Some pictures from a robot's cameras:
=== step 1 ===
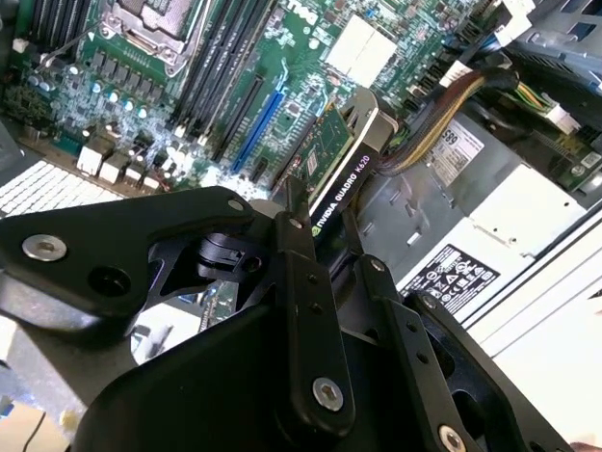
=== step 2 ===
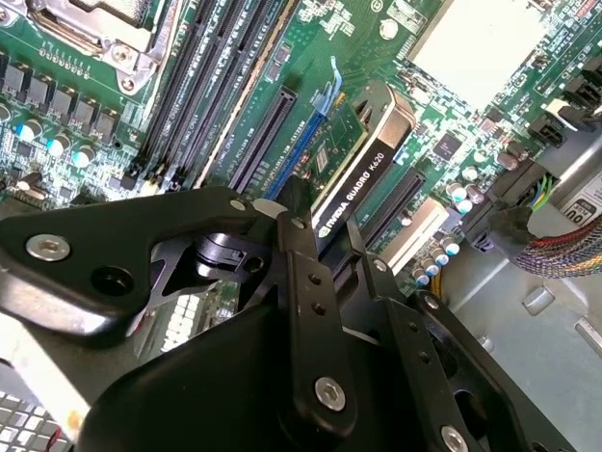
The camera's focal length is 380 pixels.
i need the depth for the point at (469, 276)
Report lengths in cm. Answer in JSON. {"value_cm": 22.3}
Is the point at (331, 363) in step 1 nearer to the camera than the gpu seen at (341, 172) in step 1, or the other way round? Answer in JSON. {"value": "point at (331, 363) in step 1"}
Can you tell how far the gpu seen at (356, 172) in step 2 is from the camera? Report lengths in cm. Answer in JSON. {"value_cm": 13.1}
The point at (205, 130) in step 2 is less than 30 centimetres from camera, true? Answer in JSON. {"value": true}
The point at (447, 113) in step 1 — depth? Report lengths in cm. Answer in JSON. {"value_cm": 27.0}
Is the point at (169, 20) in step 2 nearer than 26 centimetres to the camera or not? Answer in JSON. {"value": true}
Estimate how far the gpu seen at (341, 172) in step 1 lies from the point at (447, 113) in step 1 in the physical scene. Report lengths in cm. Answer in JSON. {"value_cm": 16.5}
